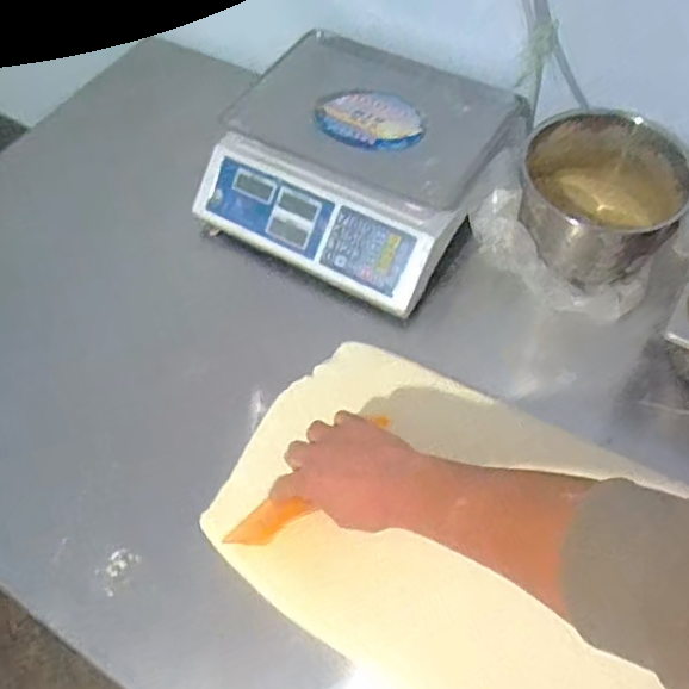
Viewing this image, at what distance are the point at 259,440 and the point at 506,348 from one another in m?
0.32

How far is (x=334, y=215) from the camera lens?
0.86 metres

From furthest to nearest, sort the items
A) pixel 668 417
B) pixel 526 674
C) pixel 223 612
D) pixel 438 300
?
pixel 438 300
pixel 668 417
pixel 223 612
pixel 526 674

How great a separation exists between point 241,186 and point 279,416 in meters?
0.32

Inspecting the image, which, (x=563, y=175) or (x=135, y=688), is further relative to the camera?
(x=563, y=175)

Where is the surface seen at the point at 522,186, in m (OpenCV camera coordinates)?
(0.213, -0.188, 0.825)

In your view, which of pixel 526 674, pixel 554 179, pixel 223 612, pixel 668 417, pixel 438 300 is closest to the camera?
pixel 526 674

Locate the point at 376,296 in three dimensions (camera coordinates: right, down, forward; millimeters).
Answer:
(39, -59, 844)

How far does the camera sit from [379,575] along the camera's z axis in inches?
26.53

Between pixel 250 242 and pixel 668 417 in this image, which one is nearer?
pixel 668 417

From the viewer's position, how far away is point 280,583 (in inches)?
26.99

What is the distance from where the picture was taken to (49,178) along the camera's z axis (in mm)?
1042

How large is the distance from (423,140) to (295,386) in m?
0.35

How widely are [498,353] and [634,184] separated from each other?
0.960ft

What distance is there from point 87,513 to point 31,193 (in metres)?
0.53

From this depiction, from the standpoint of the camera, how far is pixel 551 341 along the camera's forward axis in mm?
829

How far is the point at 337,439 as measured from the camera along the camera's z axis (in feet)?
2.05

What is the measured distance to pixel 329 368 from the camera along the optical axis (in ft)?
2.63

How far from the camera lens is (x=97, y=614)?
68.5 centimetres

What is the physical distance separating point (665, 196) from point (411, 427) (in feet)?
1.47

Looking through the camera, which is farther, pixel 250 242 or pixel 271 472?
pixel 250 242

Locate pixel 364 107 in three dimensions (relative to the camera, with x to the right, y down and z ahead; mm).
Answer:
(26, -312, 913)

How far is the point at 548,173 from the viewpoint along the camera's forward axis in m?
0.96
